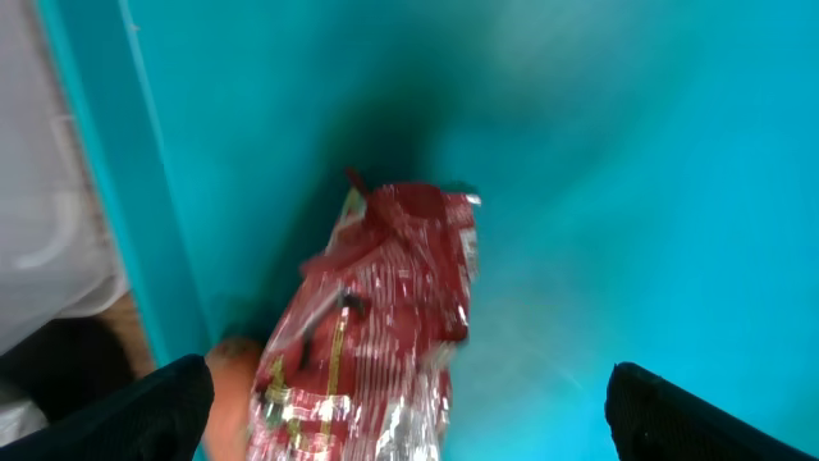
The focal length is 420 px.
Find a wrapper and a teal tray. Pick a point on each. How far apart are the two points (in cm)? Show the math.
Wrapper: at (351, 397), depth ≈ 14.0 cm
Teal tray: at (618, 113), depth ≈ 12.7 cm
Difference in the image plane ≈ 12.5 cm
Depth difference = 14.0 − 12.7 = 1.3 cm
Total distance = √(difference in the image plane² + depth difference²) = √(12.5² + 1.3²) = 12.6 cm
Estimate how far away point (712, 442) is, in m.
0.06
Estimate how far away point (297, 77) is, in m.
0.13
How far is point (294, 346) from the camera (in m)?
0.14
